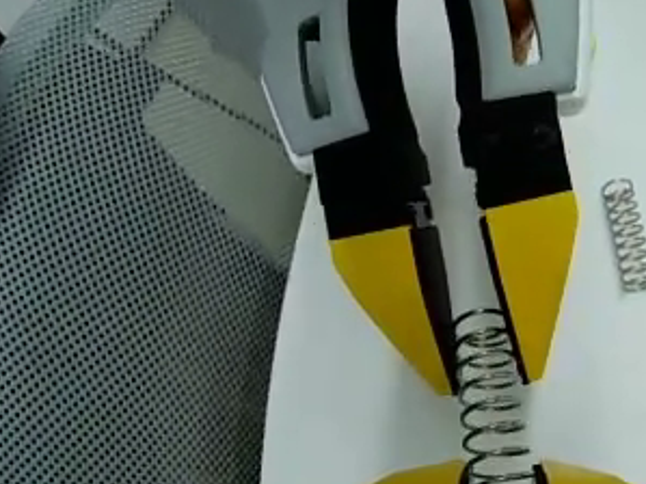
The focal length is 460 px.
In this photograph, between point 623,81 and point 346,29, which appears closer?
point 346,29

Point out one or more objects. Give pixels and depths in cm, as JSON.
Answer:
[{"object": "loose spring", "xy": [629, 230], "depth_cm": 17.2}]

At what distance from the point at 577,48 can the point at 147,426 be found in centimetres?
23.0

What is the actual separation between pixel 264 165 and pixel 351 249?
186mm

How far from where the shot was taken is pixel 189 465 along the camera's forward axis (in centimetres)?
21.4

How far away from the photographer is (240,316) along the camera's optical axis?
259 millimetres

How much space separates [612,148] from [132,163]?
0.245 metres

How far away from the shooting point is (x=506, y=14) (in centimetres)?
8.8

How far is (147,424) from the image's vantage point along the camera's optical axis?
8.08 inches

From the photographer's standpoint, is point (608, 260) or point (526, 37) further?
point (608, 260)

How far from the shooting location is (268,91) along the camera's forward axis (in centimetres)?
11.4

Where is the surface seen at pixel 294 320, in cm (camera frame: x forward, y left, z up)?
(22.5, 1.5, -3.8)

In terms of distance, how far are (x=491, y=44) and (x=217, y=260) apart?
19.7 cm

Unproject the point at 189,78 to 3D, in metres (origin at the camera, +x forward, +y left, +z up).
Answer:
(0.242, 0.081, 0.089)

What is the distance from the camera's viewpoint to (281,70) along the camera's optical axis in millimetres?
111

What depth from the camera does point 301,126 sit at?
11.1 centimetres

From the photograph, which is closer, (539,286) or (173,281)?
(539,286)

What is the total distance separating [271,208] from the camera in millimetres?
287
